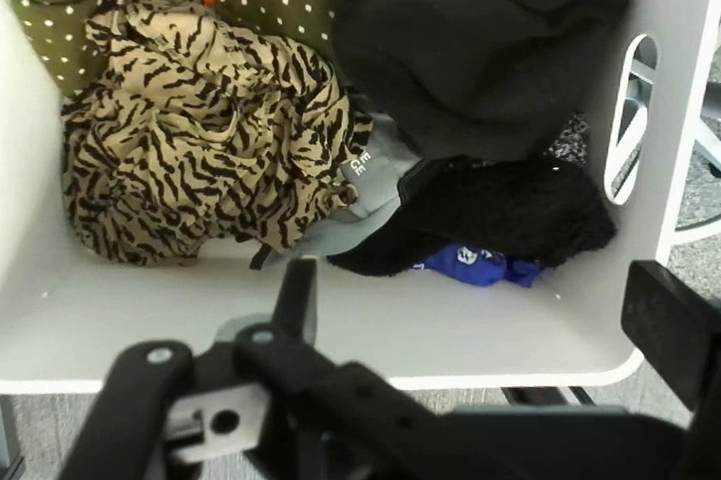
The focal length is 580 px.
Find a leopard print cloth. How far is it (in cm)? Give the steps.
Location: (213, 127)
Edges: (71, 100), (342, 176)
Size in the image = sqrt((342 - 71)**2 + (176 - 100)**2) = 281 px
Actual size ~ 19.1 cm
Depth = focal length * actual size / size in the image = 580 * 19.1 / 281 = 39.4 cm
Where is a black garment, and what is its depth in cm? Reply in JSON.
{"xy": [472, 42], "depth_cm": 32.8}
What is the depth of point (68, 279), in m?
0.390
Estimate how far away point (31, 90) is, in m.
0.361
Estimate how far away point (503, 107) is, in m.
0.341
